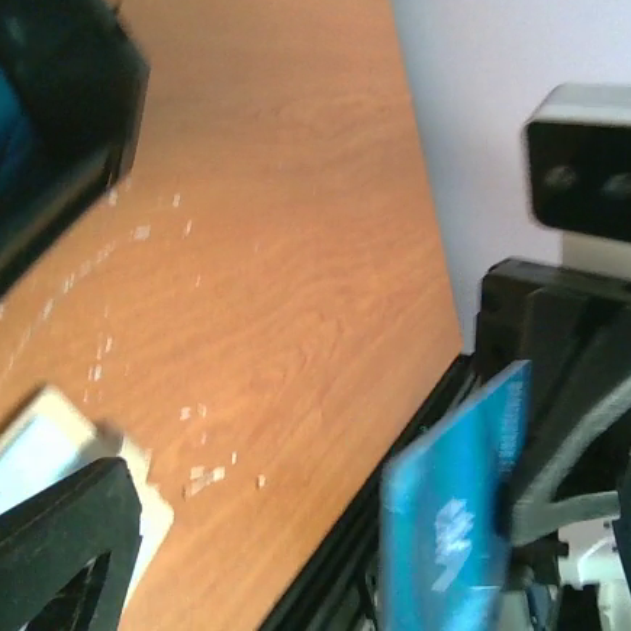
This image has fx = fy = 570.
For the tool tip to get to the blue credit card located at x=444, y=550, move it 1.4 cm to the right, 2.5 cm down and 1.0 cm forward.
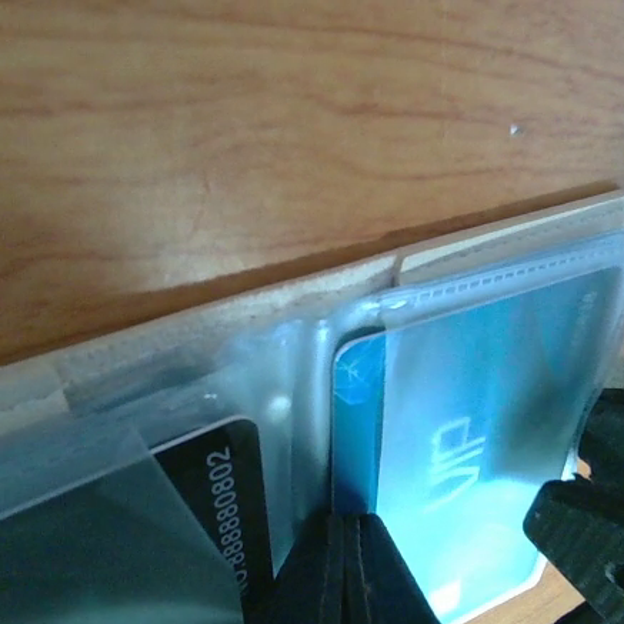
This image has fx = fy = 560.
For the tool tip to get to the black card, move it 1.4 cm to the left, 3.4 cm up and 2.2 cm back.
